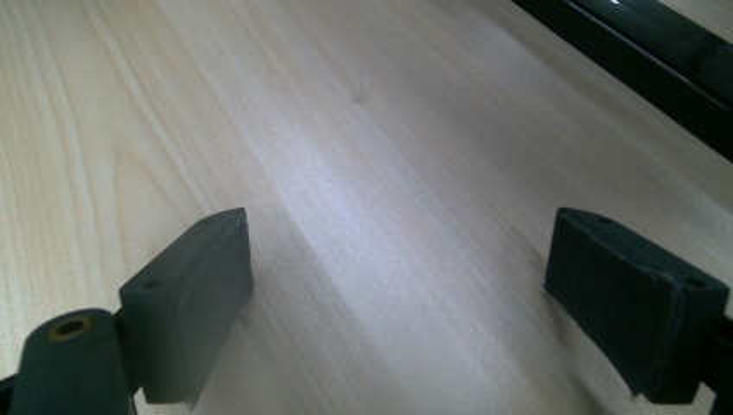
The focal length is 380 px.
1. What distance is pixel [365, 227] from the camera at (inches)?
Approx. 4 inches
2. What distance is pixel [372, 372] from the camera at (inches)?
Approx. 4 inches
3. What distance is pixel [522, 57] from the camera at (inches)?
Approx. 6 inches
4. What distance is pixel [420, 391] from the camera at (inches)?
Approx. 4 inches
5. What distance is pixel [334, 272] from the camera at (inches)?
Approx. 4 inches
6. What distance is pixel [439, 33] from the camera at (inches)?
Approx. 6 inches
